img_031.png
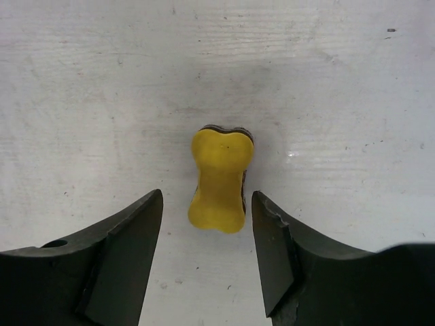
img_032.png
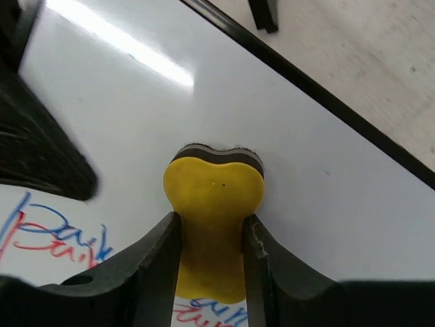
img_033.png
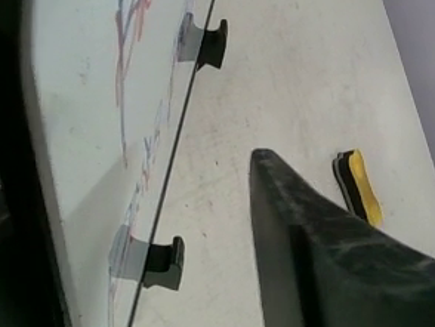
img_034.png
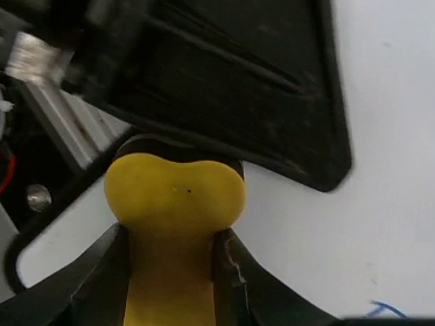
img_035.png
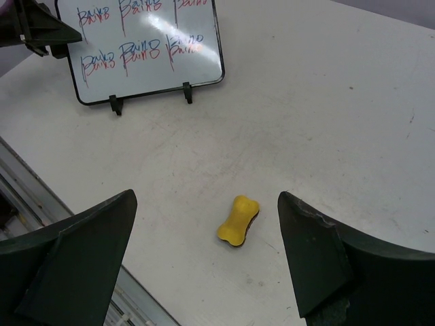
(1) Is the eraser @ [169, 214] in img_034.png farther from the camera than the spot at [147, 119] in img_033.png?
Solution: Nope.
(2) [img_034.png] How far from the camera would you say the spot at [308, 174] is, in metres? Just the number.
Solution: 0.136
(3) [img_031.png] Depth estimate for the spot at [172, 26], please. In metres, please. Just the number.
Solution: 0.166
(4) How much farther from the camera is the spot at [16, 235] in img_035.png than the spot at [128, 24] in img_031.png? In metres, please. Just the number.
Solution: 0.280
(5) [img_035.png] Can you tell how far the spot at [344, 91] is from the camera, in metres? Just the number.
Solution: 0.485
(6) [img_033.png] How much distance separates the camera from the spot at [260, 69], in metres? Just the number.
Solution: 0.458
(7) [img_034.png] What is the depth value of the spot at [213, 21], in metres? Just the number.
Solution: 0.108
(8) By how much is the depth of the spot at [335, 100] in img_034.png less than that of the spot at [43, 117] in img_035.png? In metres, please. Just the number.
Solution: 0.443
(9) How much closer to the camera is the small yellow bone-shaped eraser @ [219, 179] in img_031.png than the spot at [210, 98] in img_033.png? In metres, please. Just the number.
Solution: 0.207
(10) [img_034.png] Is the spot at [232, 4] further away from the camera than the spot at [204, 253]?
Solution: Nope.
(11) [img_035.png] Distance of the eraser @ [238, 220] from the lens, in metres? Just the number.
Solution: 0.385
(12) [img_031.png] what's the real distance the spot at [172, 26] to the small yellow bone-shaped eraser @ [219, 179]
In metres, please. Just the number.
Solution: 0.101
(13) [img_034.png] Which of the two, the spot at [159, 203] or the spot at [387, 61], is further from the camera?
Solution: spot at [387, 61]
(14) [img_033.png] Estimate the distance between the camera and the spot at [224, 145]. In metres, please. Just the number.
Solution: 0.383
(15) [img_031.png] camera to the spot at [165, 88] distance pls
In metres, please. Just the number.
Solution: 0.179
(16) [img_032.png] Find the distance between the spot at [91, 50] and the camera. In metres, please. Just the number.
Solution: 0.134
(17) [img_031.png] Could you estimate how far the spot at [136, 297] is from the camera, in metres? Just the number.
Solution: 0.105
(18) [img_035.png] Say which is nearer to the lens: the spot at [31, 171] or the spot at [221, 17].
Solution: spot at [31, 171]
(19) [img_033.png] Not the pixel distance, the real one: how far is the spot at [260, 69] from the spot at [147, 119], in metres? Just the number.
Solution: 0.299
